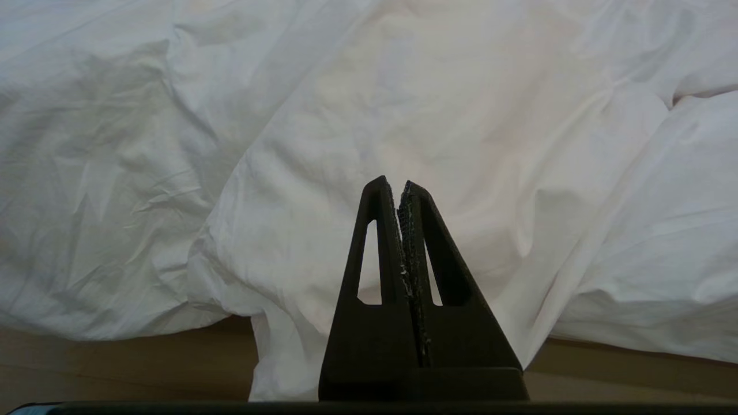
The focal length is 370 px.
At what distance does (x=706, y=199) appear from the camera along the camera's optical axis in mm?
256

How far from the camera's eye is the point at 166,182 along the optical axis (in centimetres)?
34.4

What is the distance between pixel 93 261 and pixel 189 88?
18.5cm

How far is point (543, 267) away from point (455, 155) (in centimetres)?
10.6

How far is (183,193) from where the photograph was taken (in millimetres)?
336

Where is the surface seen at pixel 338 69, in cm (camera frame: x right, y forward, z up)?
(-2.2, 24.8, 9.3)

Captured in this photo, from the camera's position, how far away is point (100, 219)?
13.38 inches

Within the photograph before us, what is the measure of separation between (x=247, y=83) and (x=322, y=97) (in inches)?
4.48

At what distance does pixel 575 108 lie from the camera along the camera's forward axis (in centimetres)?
29.8

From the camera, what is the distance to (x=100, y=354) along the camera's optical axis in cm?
82.1

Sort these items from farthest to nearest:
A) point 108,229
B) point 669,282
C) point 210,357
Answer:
1. point 210,357
2. point 108,229
3. point 669,282

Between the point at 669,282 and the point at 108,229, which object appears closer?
the point at 669,282

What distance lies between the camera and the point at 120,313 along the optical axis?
1.169 ft

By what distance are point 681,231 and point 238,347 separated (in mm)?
762

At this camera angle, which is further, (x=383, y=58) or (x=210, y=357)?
(x=210, y=357)

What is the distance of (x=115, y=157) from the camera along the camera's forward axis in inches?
13.33

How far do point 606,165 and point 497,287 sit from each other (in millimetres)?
128

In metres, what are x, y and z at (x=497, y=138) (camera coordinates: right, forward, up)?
(0.089, 0.263, 0.049)

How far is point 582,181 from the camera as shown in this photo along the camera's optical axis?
0.276m

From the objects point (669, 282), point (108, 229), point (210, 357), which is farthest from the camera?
point (210, 357)

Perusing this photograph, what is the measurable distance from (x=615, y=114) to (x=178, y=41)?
393 millimetres

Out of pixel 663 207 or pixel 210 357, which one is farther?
pixel 210 357

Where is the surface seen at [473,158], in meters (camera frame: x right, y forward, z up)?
(0.067, 0.245, 0.033)
